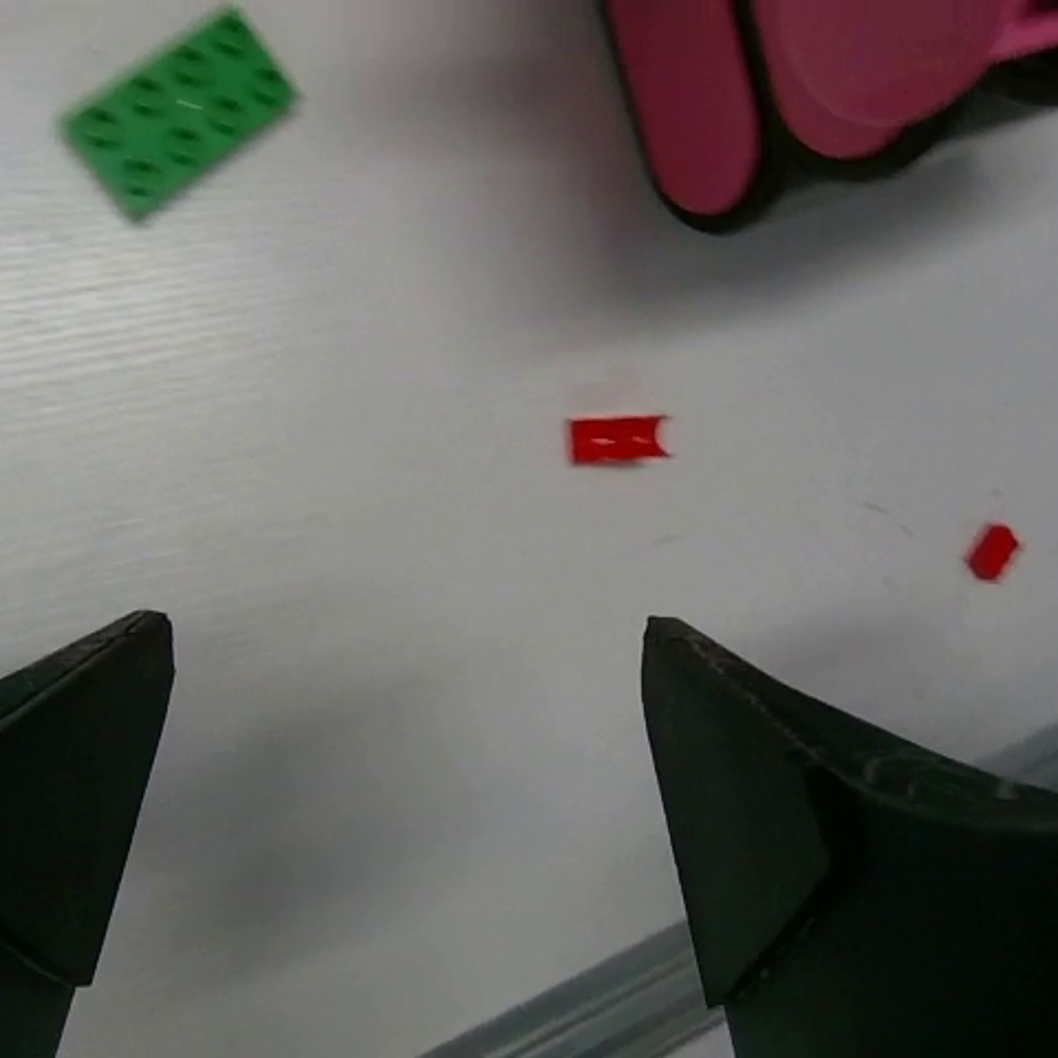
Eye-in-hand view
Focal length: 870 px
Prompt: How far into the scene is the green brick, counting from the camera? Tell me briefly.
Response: The camera is 25 cm from the green brick.

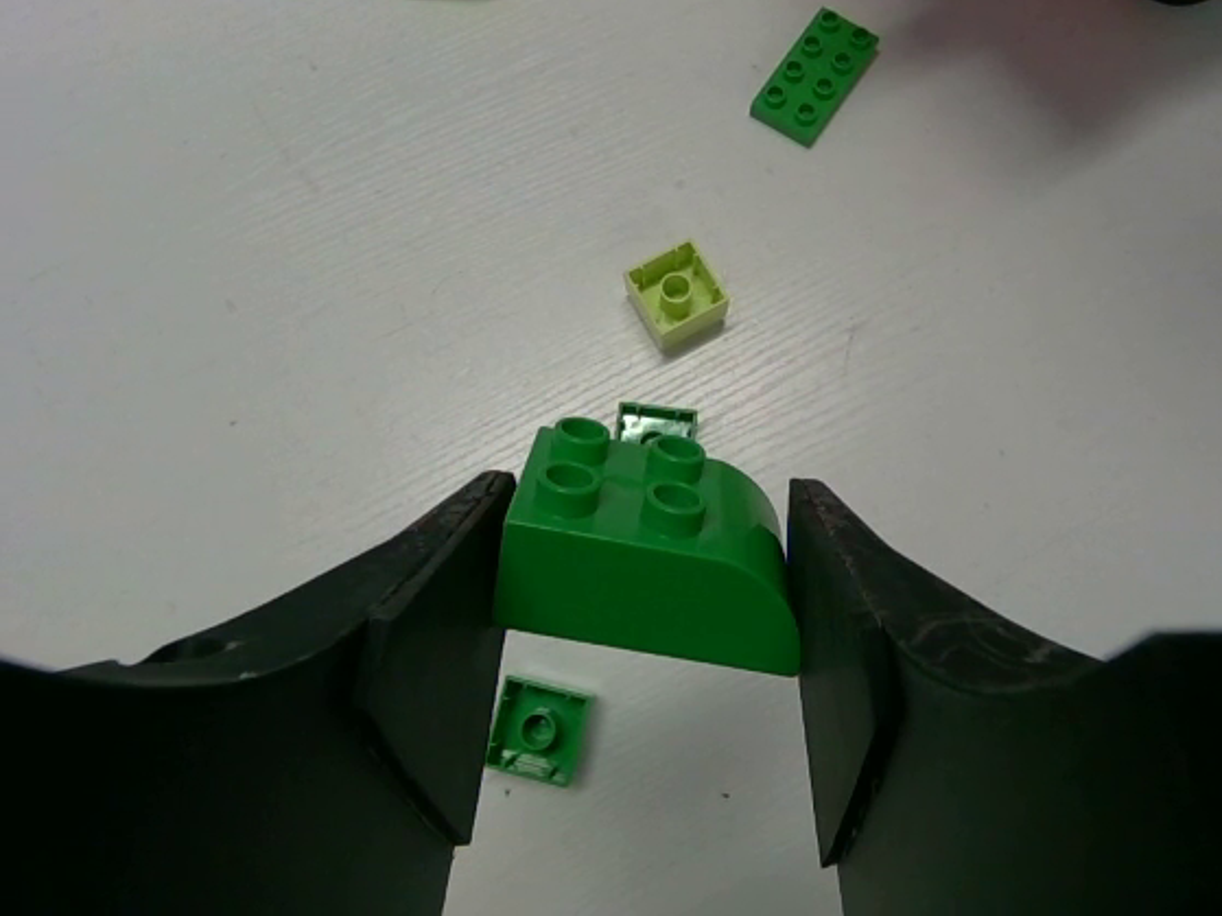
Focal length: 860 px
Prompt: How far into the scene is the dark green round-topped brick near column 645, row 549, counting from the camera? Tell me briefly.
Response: The camera is 12 cm from the dark green round-topped brick near column 645, row 549.

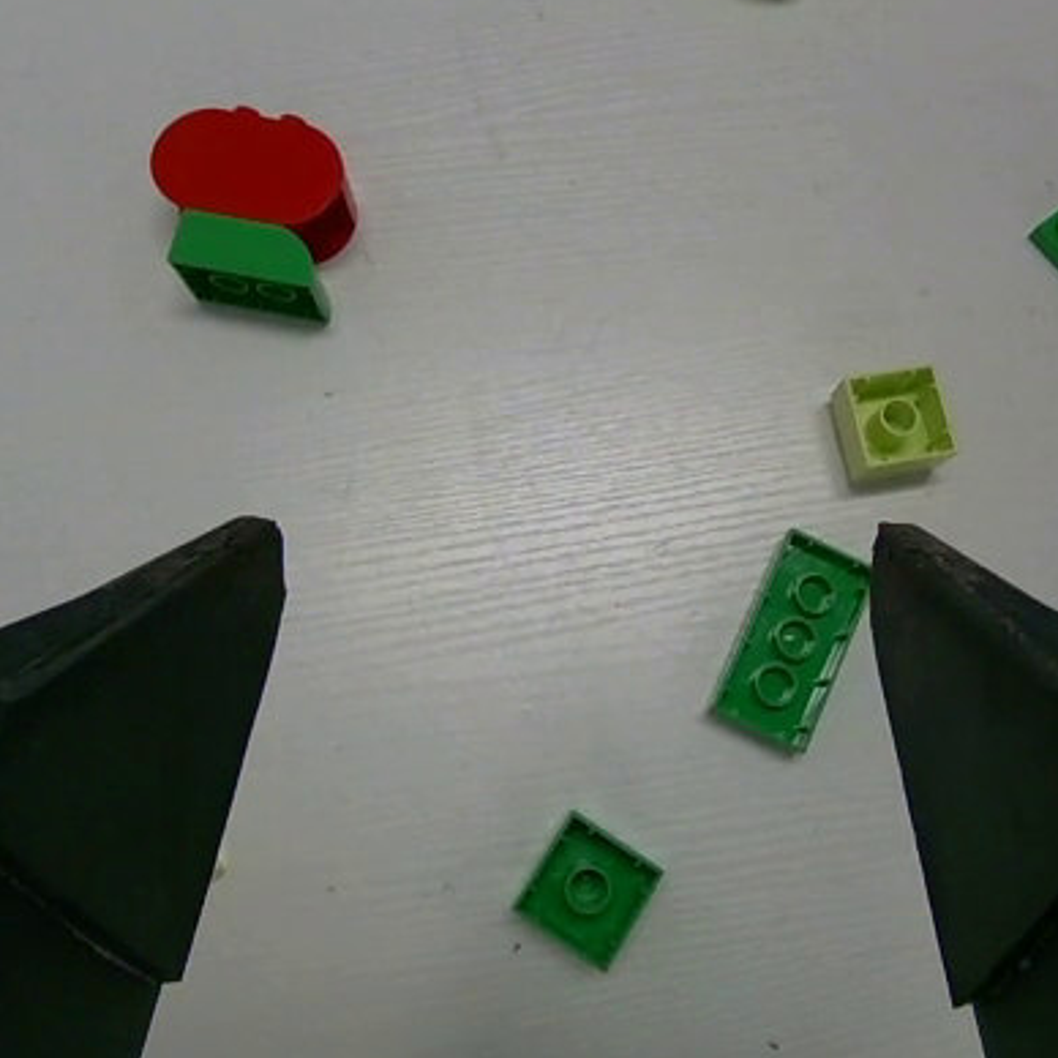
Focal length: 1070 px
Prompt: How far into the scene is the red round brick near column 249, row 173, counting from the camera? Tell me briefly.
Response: The camera is 35 cm from the red round brick near column 249, row 173.

